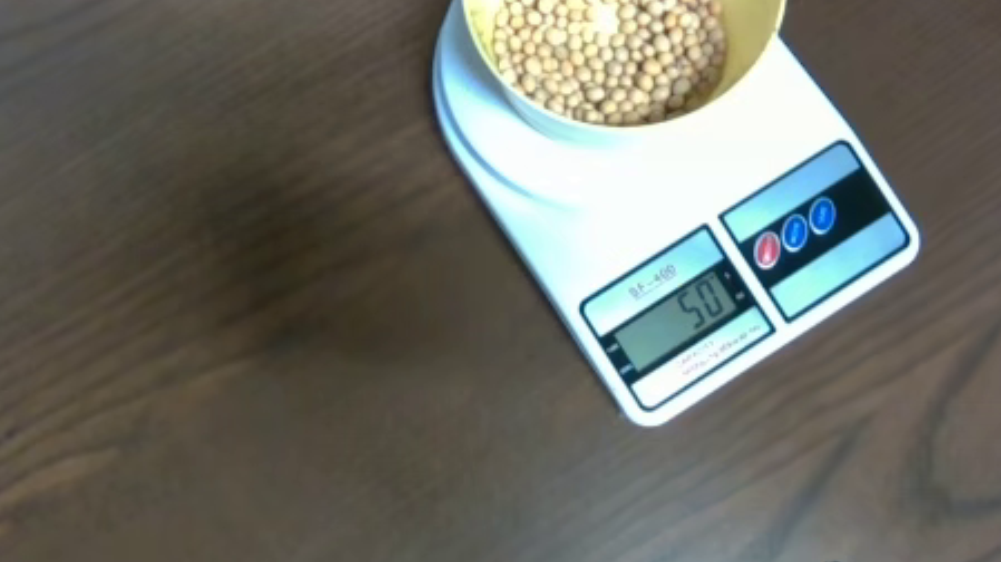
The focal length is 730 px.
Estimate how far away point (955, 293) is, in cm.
32.4
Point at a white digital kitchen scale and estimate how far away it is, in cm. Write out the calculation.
Position in the image: (703, 239)
Edges: (513, 242), (793, 58)
Size in pixels = √((793 − 513)² + (242 − 58)²) = 335 px
Real size ≈ 15.1 cm
Depth = focal length × real size / size in pixels = 730 × 15.1 / 335 = 32.9 cm
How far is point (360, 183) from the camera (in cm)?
34.6
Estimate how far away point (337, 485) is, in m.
0.32
